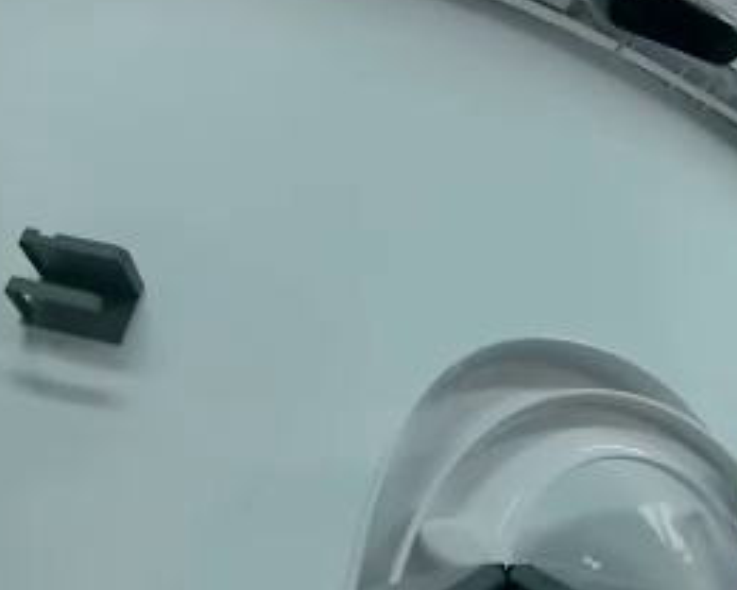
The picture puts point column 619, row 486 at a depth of 0.311 metres.
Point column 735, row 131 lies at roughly 1.745 metres from the camera.
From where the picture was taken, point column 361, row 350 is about 0.681 metres away.
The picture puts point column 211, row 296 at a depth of 0.690 metres.
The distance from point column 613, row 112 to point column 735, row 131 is 1.135 metres.
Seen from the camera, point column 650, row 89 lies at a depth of 1.636 metres.
